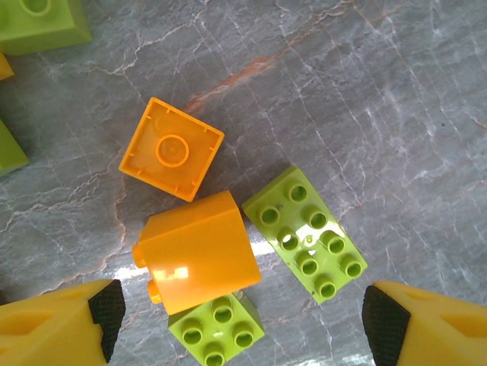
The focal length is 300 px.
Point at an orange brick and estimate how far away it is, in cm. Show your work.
Position in the image: (173, 148)
Edge pixels: (135, 132), (208, 168)
Size in pixels = √((208 - 135)² + (168 - 132)²) = 81 px
Physical size ≈ 3.1 cm
Distance from the camera = focal length · physical size / size in pixels = 300 · 3.1 / 81 = 11.5 cm
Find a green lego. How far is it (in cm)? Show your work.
Position in the image: (288, 211)
Edge pixels: (281, 256), (332, 215)
Size in pixels = √((332 - 281)² + (256 - 215)²) = 65 px
Physical size ≈ 3.0 cm
Distance from the camera = focal length · physical size / size in pixels = 300 · 3.0 / 65 = 13.8 cm
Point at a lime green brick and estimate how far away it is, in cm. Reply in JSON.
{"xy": [34, 26], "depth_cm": 9.9}
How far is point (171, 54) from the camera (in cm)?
12.4
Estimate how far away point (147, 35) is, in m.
0.122
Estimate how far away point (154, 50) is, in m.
0.123
